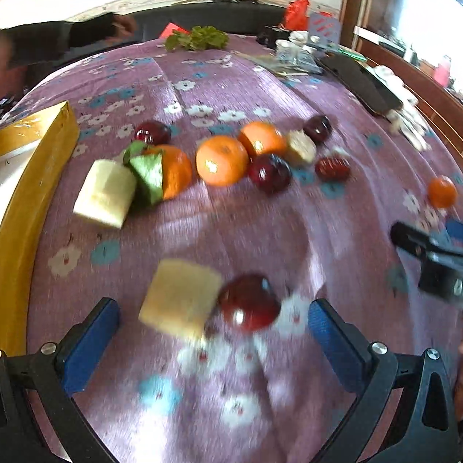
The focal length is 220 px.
Left/right direction to push the pale chunk seen at x=105, y=194 to the dark red plum: right.
depth from camera, the yellow fruit chunk seen at x=179, y=296 vs the red date: closer
In this photo, the way the red date must go, left or right, to reach the dark red plum is left.
The horizontal direction the dark red plum must move in the image to reach the yellow fruit chunk seen at x=179, y=296 is left.
versus the dark red plum, the red date in camera depth: farther
